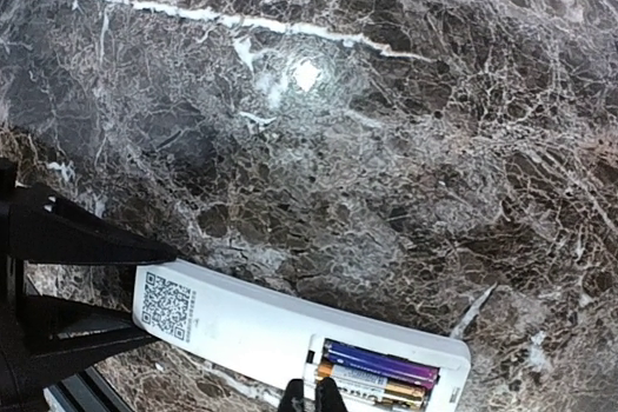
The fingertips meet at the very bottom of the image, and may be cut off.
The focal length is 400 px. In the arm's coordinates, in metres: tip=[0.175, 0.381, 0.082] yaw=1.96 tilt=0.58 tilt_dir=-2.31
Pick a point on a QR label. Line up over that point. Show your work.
QR label: pixel (167, 300)
Where the gripper would land: (349, 337)
Gap right in the picture: about -0.081 m
Gap up in the picture: about 0.009 m
Picture right, in the arm's axes = (cos(yaw), sin(yaw)) = (cos(1.96), sin(1.96)) = (-0.379, 0.925)
Picture up, in the arm's axes = (-sin(yaw), cos(yaw)) = (-0.925, -0.379)
Move = gap right * picture right + gap up * picture up = -0.081 * (-0.379, 0.925) + 0.009 * (-0.925, -0.379) = (0.022, -0.078) m
Goal = tip + move = (0.175, 0.381) + (0.022, -0.078) = (0.197, 0.303) m
Distance to move = sqrt(0.022^2 + (-0.078)^2) = 0.081 m
Lined up already (within 0.02 m)? 0.081 >= 0.02, so no
